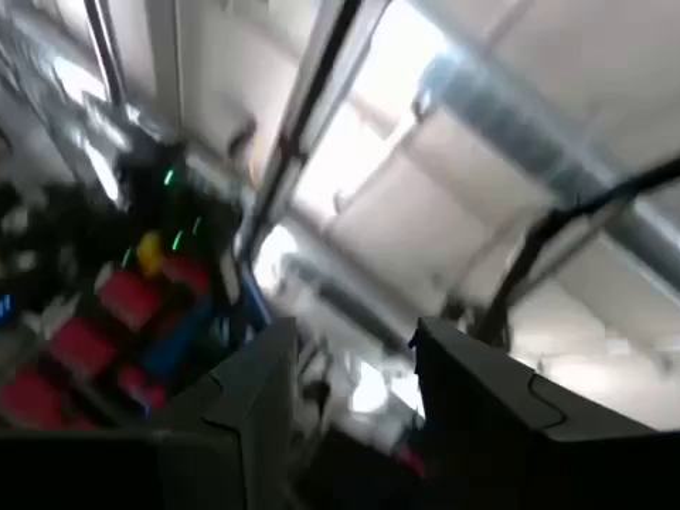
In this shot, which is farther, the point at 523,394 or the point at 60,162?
the point at 60,162

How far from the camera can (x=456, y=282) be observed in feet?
13.74

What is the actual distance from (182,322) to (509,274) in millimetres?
870

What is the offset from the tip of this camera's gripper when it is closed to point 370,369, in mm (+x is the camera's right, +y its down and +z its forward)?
(367, 1395, 5612)

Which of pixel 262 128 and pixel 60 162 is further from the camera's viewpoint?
pixel 60 162

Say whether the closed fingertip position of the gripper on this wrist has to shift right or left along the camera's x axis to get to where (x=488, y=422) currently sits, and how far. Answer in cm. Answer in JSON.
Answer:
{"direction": "right", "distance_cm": 1.9}

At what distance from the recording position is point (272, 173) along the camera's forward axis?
9.156 feet

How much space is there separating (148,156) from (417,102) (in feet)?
8.65

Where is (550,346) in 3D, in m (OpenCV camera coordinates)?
(1.810, 0.790, 4.047)

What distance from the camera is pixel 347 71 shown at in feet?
6.18

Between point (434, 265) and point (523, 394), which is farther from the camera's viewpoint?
point (434, 265)

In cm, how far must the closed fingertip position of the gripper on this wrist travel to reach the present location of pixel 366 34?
178.7

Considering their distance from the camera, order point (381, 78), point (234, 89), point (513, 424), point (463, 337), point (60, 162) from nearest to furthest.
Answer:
point (513, 424), point (463, 337), point (381, 78), point (234, 89), point (60, 162)

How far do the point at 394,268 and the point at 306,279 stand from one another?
3.398 ft

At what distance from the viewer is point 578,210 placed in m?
0.93

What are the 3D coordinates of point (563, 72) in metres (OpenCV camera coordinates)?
(1.042, -0.852, 2.205)

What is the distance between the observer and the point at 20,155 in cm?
492.6

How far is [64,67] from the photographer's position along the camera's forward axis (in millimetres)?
4332

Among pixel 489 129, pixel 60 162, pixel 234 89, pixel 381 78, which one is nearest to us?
pixel 489 129

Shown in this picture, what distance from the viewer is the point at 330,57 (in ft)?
5.90

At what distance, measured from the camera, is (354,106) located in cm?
317.9

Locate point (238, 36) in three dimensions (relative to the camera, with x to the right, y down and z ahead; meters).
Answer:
(-0.715, -1.542, 3.201)

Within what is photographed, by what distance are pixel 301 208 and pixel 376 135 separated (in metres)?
1.55

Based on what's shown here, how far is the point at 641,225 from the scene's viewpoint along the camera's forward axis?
198.1 cm

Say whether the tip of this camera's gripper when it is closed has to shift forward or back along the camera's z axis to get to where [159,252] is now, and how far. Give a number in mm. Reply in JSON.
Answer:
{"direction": "forward", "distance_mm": 430}

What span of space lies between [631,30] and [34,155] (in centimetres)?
561.5

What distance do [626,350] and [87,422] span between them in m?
3.76
